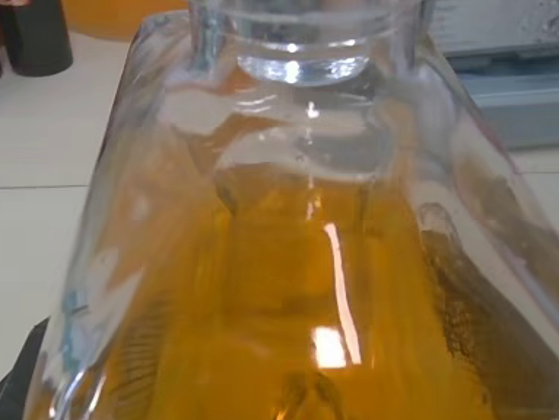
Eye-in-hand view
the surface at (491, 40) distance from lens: 27.3 centimetres
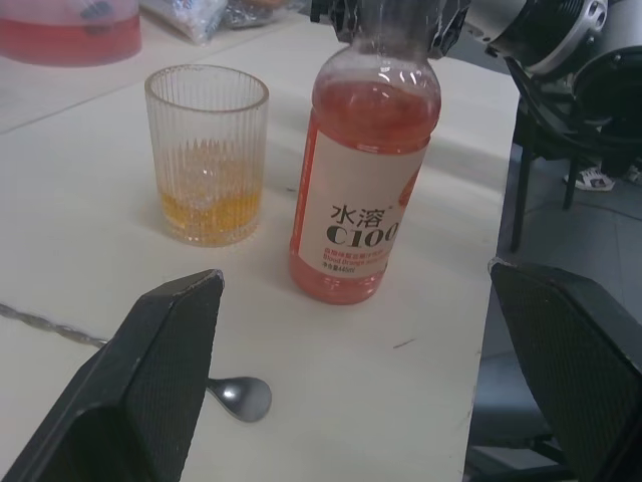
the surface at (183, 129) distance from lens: 20.7 centimetres
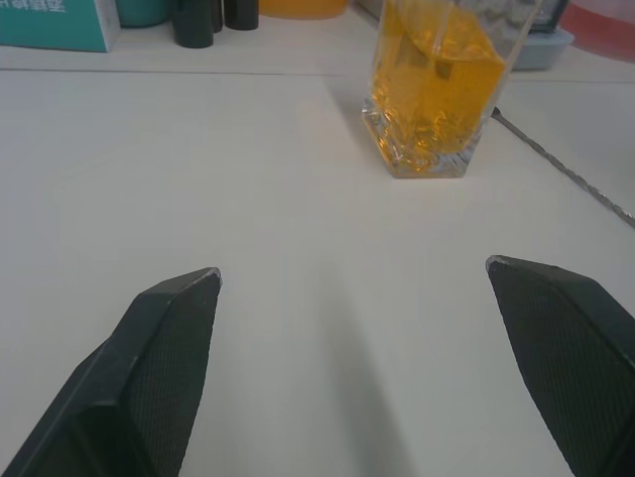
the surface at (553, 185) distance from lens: 27.2 centimetres
